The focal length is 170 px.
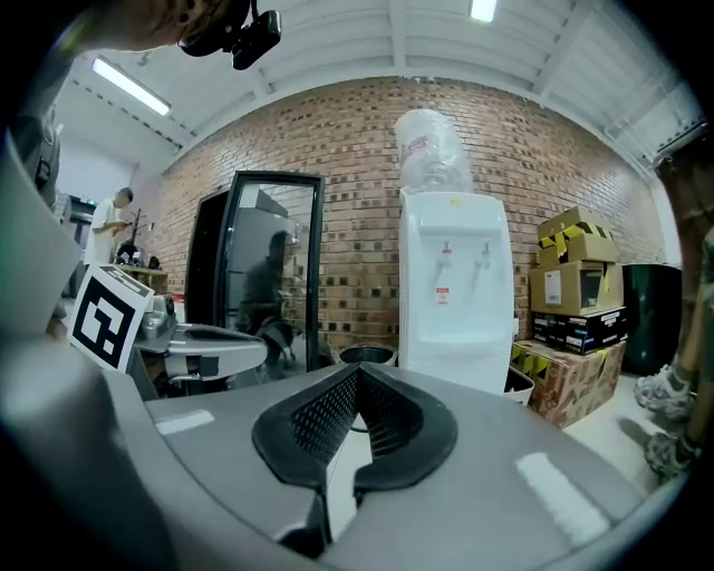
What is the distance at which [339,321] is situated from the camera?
0.855m

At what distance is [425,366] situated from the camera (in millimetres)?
382

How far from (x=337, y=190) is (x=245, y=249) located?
0.618 m

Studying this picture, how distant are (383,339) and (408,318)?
0.457 meters

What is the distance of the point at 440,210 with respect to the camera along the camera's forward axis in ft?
1.303

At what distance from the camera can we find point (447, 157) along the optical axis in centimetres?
43.4

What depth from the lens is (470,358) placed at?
365mm

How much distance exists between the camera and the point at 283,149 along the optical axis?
39.47 inches

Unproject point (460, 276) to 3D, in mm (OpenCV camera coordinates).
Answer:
(271, -16, 413)

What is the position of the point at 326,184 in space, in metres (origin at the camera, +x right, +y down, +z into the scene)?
(-0.199, -0.587, 0.920)

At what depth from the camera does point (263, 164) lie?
101.8 centimetres

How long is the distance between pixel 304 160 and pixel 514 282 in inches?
58.91

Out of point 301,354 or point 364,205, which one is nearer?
point 301,354

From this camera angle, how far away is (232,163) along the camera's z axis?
1089 mm

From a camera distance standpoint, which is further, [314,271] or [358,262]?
[358,262]

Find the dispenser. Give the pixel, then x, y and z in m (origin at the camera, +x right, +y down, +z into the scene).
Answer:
(454,301), at (0.253, 0.052, 0.411)

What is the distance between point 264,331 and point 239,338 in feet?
1.740
